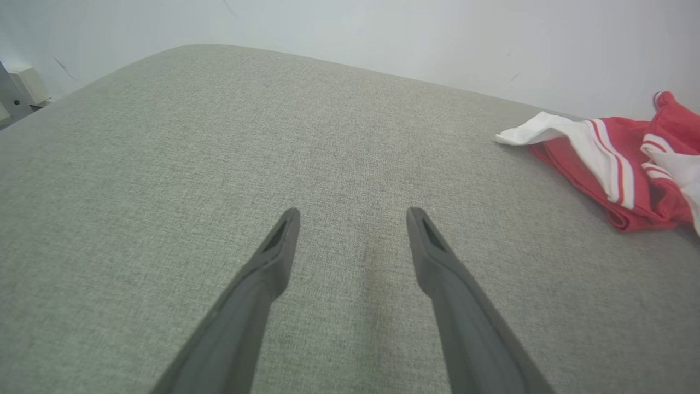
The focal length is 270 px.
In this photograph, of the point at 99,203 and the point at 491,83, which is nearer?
the point at 99,203

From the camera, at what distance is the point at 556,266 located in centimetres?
16.7

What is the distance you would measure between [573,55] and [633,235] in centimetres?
49.0

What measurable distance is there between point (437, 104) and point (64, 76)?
93.7 cm

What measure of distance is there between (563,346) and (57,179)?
0.327m

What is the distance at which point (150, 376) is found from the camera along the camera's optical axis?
11.0 centimetres

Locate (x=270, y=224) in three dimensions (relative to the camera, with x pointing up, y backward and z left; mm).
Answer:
(-10, -162, 49)

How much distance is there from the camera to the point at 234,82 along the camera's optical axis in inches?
10.91

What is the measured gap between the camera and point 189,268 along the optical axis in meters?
0.140

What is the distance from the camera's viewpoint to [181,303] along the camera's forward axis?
0.423 ft

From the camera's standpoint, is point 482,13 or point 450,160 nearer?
point 450,160

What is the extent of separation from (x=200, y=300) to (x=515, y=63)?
0.656 metres

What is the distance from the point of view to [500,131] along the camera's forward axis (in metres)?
0.276

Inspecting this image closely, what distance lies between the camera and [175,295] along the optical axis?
0.429 feet

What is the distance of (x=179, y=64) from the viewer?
0.296 metres

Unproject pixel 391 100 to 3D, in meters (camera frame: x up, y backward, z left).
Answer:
(0.119, -0.294, -0.046)

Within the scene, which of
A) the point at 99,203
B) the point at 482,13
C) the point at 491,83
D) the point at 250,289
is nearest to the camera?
the point at 250,289

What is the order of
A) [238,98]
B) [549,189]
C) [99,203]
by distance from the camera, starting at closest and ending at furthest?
1. [99,203]
2. [549,189]
3. [238,98]

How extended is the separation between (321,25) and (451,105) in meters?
0.362

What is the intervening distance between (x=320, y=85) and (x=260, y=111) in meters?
0.092

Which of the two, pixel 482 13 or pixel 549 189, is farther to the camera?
pixel 482 13

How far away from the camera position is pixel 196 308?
0.129m

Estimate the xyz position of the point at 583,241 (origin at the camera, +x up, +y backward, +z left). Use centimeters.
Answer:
(-2.4, -18.5, -17.0)
